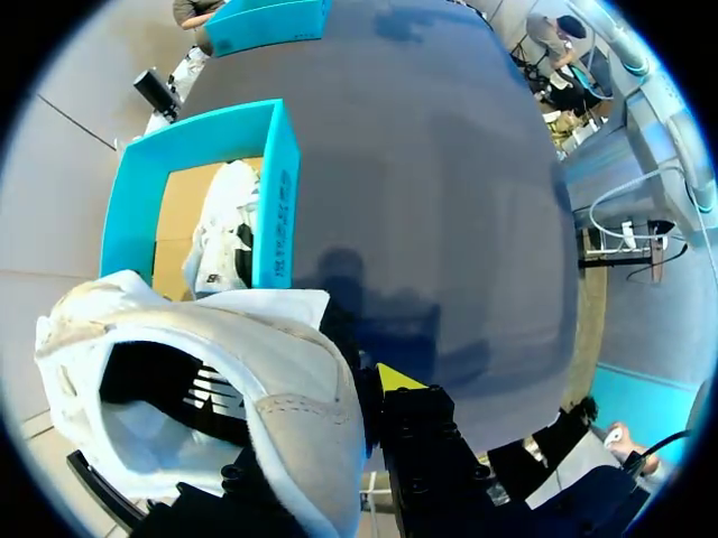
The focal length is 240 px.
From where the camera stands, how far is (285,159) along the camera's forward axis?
28.1 centimetres

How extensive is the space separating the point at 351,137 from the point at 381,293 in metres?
0.28

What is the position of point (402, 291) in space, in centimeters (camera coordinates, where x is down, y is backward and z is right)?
(2.7, -36.3, 7.0)

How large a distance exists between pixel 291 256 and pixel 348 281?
3.74 inches

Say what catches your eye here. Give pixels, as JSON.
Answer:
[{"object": "white shoe", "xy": [226, 382]}]

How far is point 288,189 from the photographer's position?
1.028ft

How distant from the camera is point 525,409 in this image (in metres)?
0.37

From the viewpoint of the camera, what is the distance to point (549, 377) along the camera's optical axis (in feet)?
1.24

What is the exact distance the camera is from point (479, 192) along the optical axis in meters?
0.38

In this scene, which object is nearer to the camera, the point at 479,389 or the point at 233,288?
the point at 233,288

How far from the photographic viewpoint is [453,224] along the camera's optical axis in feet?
1.23

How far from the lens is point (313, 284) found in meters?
0.35

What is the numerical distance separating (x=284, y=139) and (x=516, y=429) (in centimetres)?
71.7

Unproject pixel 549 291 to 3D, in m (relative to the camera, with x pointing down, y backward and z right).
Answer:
(0.037, -0.384, 0.410)

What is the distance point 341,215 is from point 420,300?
0.18 meters

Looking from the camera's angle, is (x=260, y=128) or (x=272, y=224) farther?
(x=260, y=128)

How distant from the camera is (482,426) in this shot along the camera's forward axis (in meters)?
0.36

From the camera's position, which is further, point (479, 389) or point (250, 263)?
point (479, 389)
